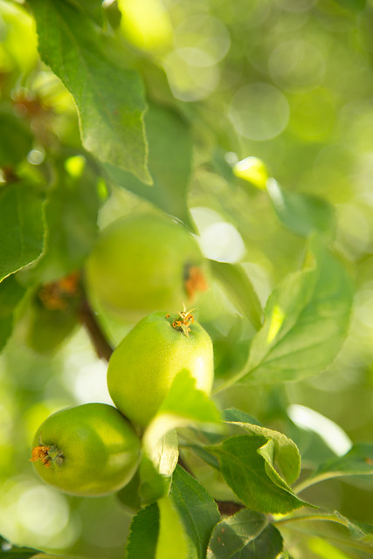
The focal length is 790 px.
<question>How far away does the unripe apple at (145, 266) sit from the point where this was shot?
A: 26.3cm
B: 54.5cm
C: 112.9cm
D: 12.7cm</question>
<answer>A</answer>
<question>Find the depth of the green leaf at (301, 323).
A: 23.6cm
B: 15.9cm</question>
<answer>A</answer>
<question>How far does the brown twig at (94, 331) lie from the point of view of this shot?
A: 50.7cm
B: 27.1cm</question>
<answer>B</answer>
